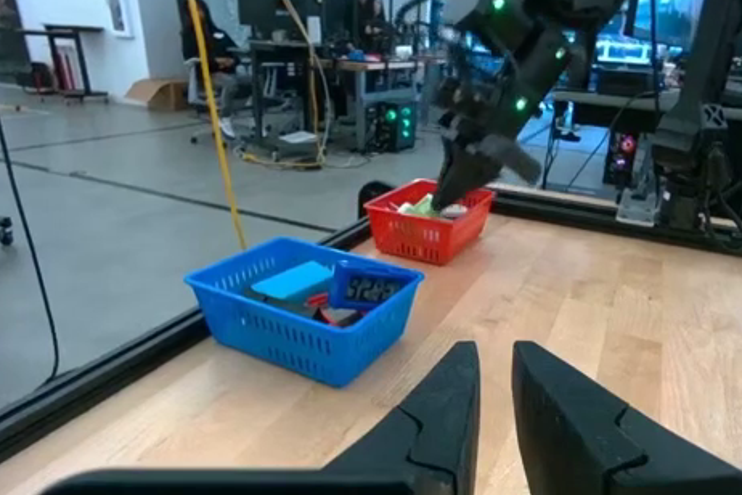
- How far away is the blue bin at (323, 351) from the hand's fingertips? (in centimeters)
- around 26.4 cm
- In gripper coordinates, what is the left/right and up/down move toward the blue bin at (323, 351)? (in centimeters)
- 9.3 cm left; 11.9 cm down
